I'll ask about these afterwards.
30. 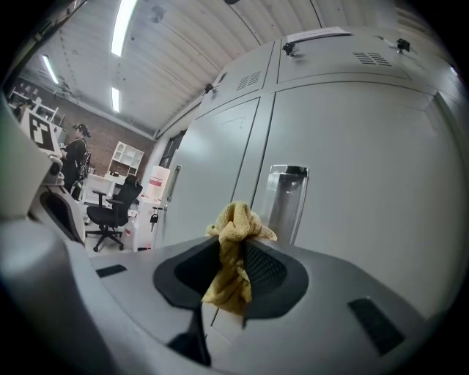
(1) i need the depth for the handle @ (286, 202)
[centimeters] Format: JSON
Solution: {"value_cm": 10.8}
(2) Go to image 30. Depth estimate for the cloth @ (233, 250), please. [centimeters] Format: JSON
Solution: {"value_cm": 10.4}
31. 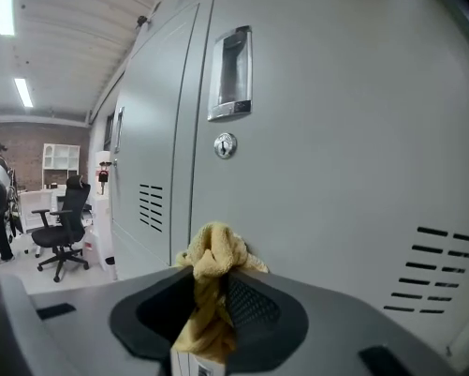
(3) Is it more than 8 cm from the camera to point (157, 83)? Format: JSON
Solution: {"value": true}
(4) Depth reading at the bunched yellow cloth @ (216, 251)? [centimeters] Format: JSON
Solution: {"value_cm": 10.2}
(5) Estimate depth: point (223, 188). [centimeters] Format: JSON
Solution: {"value_cm": 11.7}
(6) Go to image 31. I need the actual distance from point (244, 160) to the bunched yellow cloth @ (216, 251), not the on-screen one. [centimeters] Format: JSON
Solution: {"value_cm": 7.4}
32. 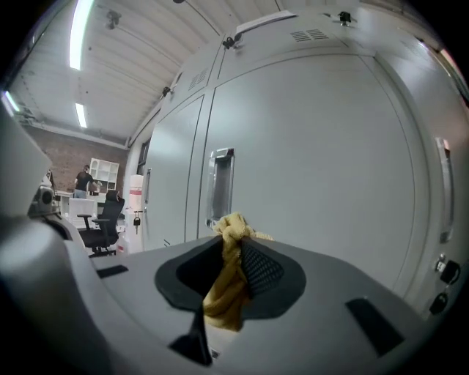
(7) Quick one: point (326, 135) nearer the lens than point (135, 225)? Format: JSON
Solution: {"value": true}
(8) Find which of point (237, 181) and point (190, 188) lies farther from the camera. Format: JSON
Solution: {"value": "point (190, 188)"}
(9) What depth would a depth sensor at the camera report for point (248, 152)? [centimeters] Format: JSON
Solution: {"value_cm": 12.8}
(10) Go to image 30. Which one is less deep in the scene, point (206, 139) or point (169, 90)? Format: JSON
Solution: {"value": "point (206, 139)"}
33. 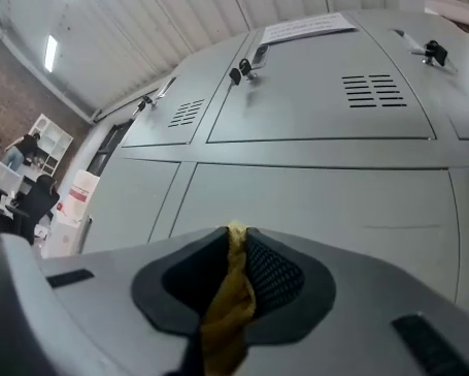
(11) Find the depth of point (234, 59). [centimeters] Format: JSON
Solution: {"value_cm": 27.8}
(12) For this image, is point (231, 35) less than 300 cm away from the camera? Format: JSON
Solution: {"value": true}
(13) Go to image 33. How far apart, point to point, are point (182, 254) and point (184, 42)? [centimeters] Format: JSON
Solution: {"value_cm": 199.3}
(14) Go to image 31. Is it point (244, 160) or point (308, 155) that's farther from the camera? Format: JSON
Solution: {"value": "point (244, 160)"}
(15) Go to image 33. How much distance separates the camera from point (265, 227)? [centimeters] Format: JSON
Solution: {"value_cm": 13.0}
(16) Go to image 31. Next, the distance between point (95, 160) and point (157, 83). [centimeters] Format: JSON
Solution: {"value_cm": 154.7}
